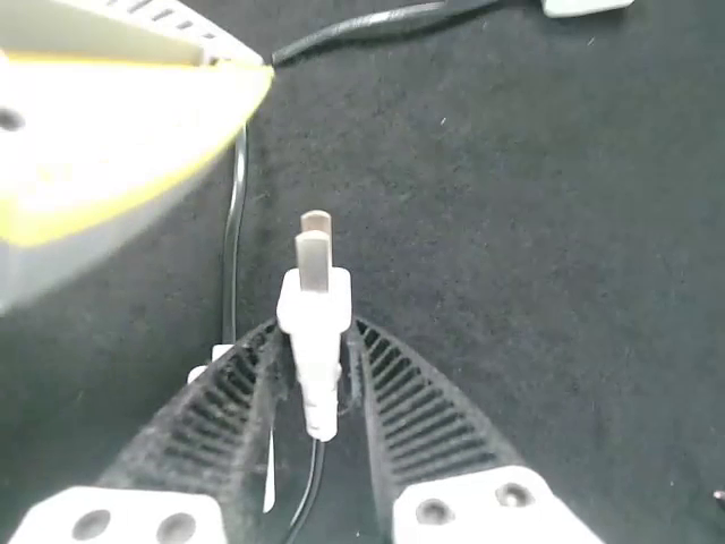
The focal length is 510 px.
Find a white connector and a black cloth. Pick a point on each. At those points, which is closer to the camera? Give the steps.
White connector: at (315, 297), depth ≈ 11.1 cm
Black cloth: at (514, 167), depth ≈ 23.9 cm
Comparison: 11.1 < 23.9
Closer: white connector
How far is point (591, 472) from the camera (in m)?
0.217
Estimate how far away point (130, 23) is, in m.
0.096
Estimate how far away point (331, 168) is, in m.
0.222
